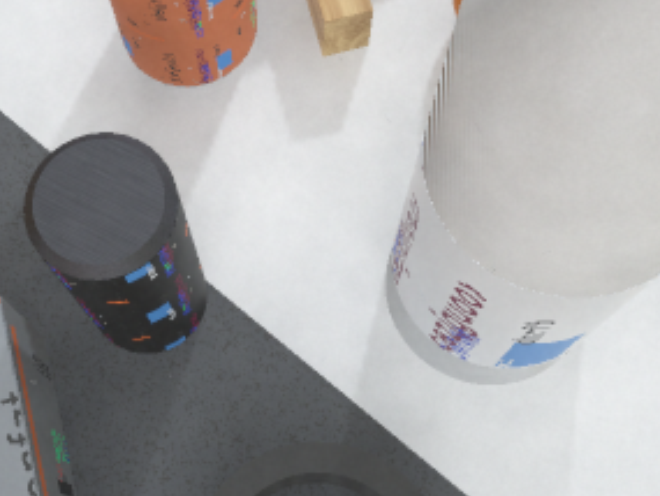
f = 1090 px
| viewer distance to the spot at (575, 316) | 0.358 m |
| range to the can located at (119, 239) | 0.357 m |
| sensor-to-spot at (399, 476) distance | 0.423 m |
| camera depth of the spot at (487, 124) | 0.264 m |
| the spot at (242, 149) distance from lens | 0.510 m |
| camera-to-spot at (123, 473) distance | 0.467 m |
| deeper object, the spot at (644, 270) vs the spot at (415, 330) | The spot at (415, 330) |
| real distance the can located at (119, 239) to the spot at (415, 330) | 0.148 m |
